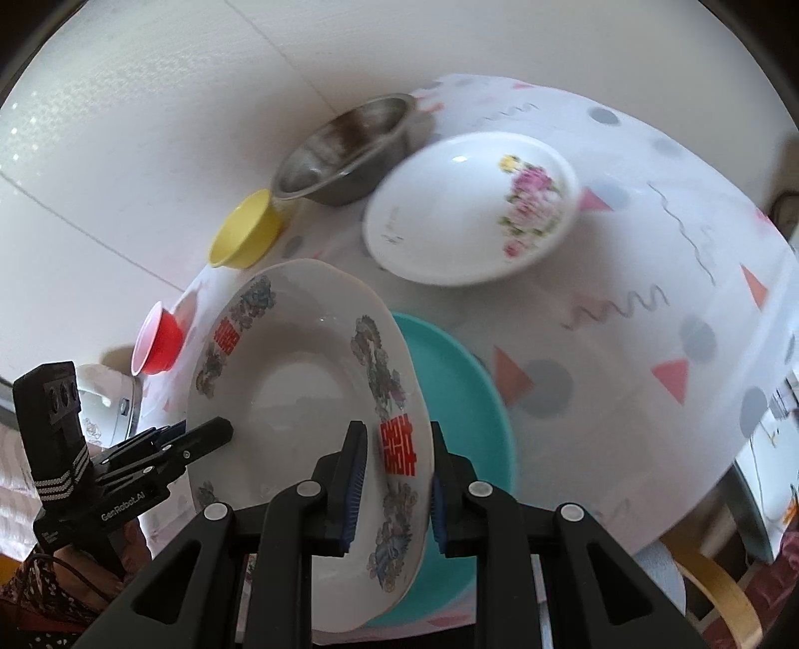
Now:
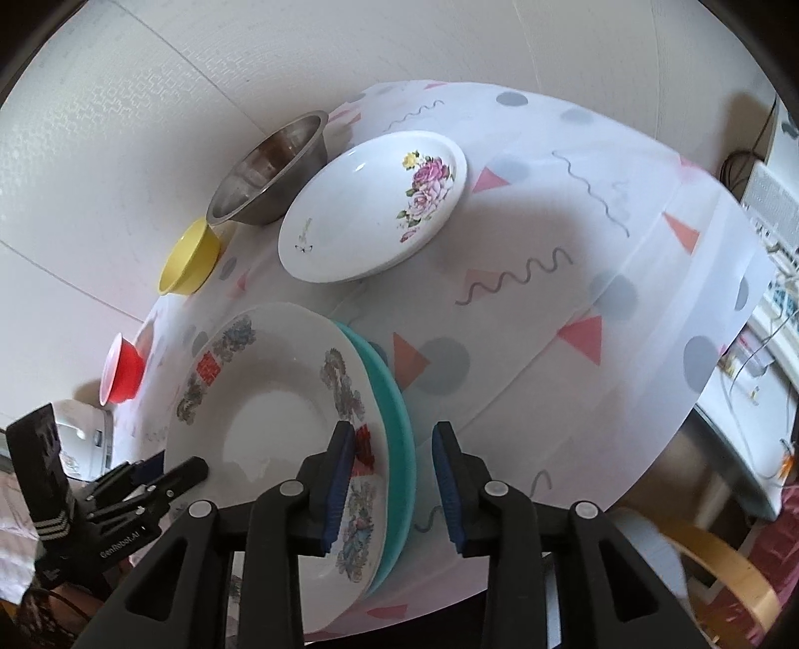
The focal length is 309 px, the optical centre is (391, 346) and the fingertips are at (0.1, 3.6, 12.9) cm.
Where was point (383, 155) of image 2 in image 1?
[480, 153]
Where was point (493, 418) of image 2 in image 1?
[592, 446]
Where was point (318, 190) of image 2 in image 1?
[407, 178]
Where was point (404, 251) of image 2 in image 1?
[514, 263]
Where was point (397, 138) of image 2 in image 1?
[497, 138]
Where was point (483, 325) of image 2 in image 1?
[587, 352]
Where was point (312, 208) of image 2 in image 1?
[400, 196]
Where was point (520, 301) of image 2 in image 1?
[621, 334]
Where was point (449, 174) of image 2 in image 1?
[552, 188]
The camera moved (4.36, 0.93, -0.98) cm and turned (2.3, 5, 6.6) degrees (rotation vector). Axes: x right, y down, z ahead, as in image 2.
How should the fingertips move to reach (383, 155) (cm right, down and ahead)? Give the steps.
Match in image 1: (480, 153)
Lens distortion: too large to triangulate
Depth ≈ 23.5 cm
Right of the camera ≈ -0.8 cm
Down from the camera ≈ -16.9 cm
From the fingertips = (right, down, depth) − fingertips = (-0.8, -16.9, 23.5) − (0.1, 3.6, 12.9) = (-0.9, -20.5, 10.6) cm
Is that point where the fingertips would close? no
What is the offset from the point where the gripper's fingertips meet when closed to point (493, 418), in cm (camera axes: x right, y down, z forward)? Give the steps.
Match in image 1: (592, 446)
Lens distortion: too large to triangulate
Depth ≈ 14.2 cm
Right of the camera ≈ 4.9 cm
Down from the camera ≈ 3.5 cm
From the fingertips = (right, down, depth) − fingertips = (4.9, 3.5, 14.2) − (0.1, 3.6, 12.9) = (4.8, -0.1, 1.3) cm
Is that point where the fingertips would close? maybe
